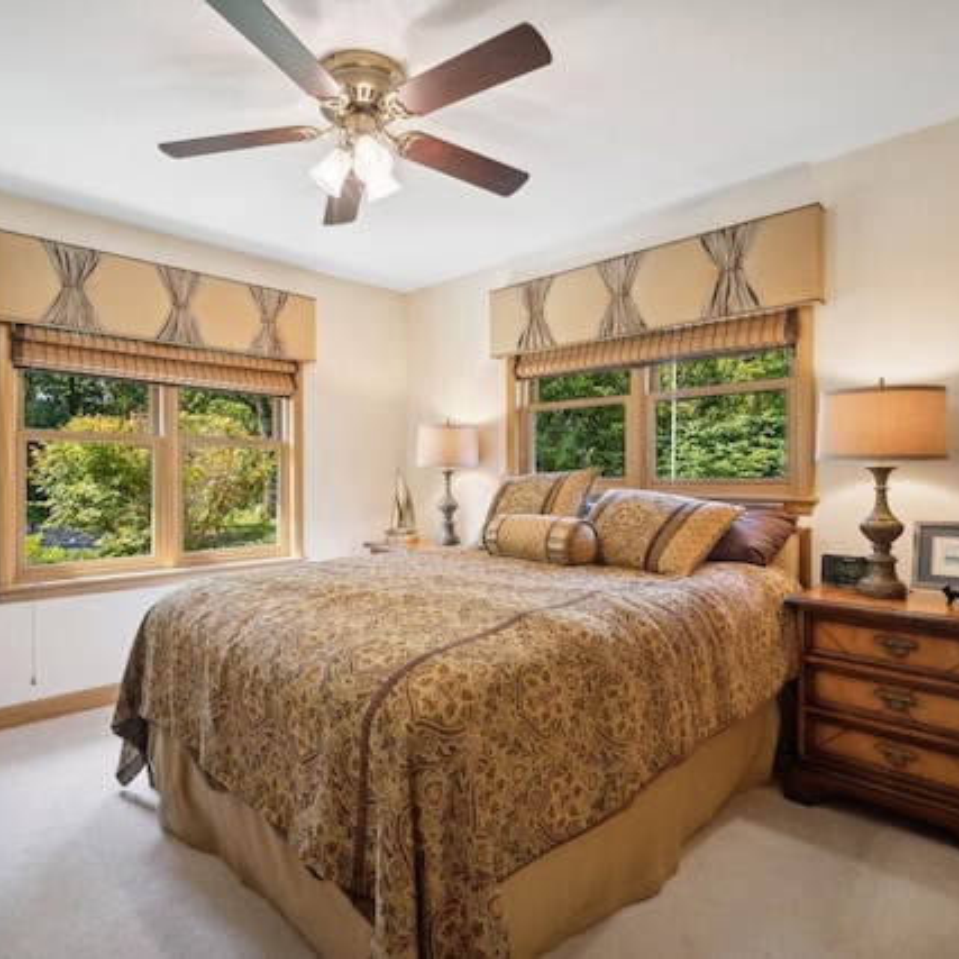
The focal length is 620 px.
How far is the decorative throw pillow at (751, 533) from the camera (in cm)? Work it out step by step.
Edges: (707, 560), (795, 519)
Actual size ~ 40.7 cm
Size in the image = sqrt((795 - 707)**2 + (560 - 519)**2) = 97 px
Depth = focal length * actual size / size in the image = 620 * 40.7 / 97 = 260.1 cm
